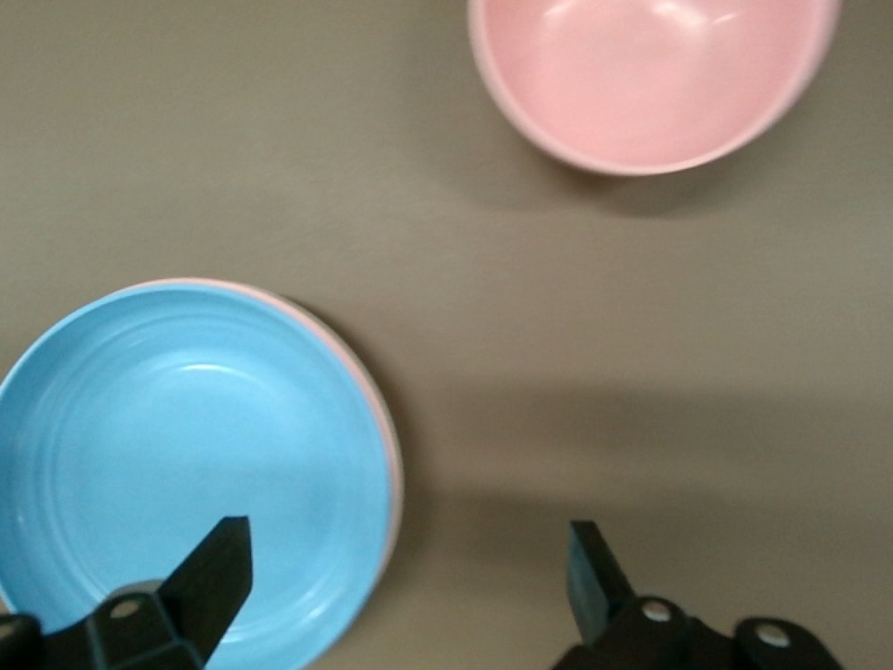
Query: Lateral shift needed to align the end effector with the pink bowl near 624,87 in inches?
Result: 3.6 in right.
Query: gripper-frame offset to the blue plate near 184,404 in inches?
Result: 5.0 in left, 0.4 in up, 4.8 in forward.
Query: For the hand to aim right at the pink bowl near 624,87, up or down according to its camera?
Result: Up.
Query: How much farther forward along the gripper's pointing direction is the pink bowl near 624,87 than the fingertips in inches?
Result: 4.1 in.
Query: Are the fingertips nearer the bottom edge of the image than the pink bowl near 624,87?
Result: Yes.
